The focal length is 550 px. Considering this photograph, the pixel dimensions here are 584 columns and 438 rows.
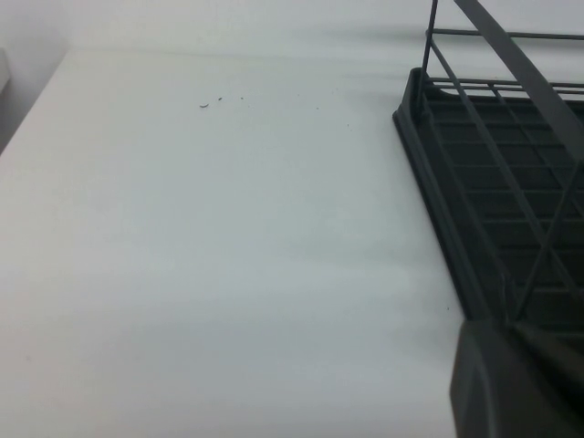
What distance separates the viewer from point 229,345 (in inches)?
11.30

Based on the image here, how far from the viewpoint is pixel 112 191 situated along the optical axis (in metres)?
0.384

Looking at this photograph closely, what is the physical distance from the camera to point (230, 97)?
498mm

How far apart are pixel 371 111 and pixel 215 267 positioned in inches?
9.28

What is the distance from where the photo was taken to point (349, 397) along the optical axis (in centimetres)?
26.7

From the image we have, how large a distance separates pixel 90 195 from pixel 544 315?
293 millimetres

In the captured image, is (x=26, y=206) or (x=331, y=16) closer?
(x=26, y=206)

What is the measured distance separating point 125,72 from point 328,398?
1.277ft

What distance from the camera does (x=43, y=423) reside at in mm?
250

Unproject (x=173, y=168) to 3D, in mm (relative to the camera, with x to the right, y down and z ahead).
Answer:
(-85, -43, 409)

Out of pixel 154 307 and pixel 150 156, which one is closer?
pixel 154 307

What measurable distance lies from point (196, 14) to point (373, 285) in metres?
0.344

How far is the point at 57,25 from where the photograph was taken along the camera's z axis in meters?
0.537

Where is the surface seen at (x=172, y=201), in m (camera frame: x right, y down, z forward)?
(-0.080, -0.017, 0.379)

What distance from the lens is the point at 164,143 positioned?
435 millimetres

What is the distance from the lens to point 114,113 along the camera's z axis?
18.37 inches

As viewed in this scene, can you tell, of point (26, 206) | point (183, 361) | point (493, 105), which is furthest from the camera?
point (493, 105)

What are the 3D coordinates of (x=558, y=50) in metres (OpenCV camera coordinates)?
(0.268, -0.174, 0.551)

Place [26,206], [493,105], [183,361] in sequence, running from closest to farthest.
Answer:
[183,361]
[26,206]
[493,105]

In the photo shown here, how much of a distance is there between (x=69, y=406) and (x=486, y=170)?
0.319m

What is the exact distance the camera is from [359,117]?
483 mm

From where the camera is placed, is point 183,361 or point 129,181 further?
point 129,181

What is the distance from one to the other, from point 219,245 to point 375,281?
0.325 feet
